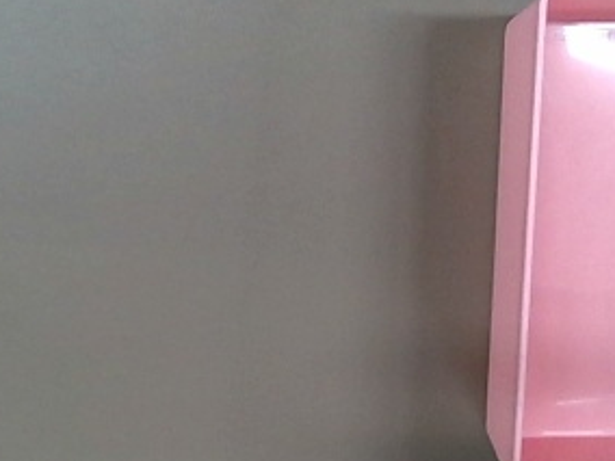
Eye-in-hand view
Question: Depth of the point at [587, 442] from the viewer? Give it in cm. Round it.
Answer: Its depth is about 61 centimetres.

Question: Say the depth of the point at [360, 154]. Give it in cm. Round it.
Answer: It's 59 centimetres away.

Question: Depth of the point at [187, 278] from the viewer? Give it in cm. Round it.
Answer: The depth is 59 centimetres.

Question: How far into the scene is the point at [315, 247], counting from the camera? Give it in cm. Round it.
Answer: Around 59 centimetres.

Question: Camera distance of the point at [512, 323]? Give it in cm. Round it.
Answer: About 53 centimetres from the camera.

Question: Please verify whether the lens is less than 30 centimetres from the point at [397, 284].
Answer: no

